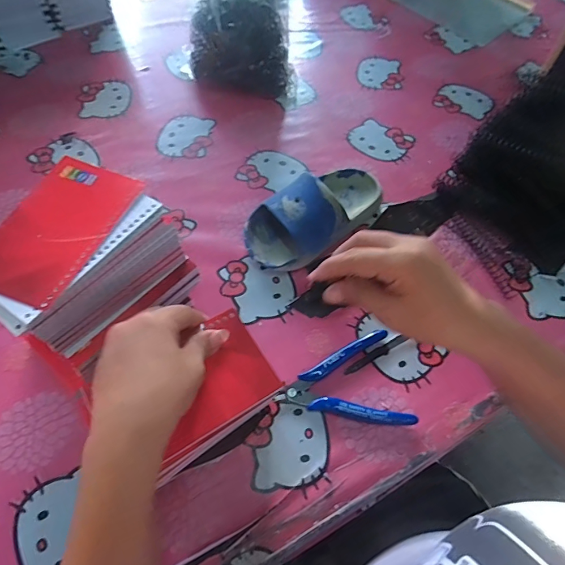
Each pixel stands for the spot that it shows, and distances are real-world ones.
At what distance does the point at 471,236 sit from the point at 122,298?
37.5 cm

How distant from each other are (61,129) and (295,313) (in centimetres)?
39.9

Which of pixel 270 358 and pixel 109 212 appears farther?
pixel 270 358

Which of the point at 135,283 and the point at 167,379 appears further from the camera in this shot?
the point at 135,283

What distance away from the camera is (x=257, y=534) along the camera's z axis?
1.020ft

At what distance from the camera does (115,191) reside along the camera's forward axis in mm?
337

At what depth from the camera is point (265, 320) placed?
40.6 centimetres

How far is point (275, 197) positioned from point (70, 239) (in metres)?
0.206

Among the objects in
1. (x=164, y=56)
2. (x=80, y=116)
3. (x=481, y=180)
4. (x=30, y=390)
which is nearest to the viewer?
(x=30, y=390)

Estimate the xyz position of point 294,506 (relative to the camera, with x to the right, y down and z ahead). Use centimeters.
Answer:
(1.0, 17.7, 32.3)

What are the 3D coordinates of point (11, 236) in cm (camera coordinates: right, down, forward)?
(-20.6, -3.5, 30.9)

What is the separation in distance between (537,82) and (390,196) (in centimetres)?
23.1

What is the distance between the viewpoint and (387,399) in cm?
37.0

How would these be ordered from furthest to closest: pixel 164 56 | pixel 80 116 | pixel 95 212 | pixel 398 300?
pixel 164 56 > pixel 80 116 > pixel 95 212 > pixel 398 300

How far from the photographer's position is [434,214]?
1.578ft

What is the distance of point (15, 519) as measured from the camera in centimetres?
31.2

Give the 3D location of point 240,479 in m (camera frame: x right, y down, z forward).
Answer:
(-0.034, 0.160, 0.332)

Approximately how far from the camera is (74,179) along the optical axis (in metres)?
0.340

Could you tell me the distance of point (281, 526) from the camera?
1.034 feet

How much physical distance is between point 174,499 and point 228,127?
0.444m

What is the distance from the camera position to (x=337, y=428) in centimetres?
35.6
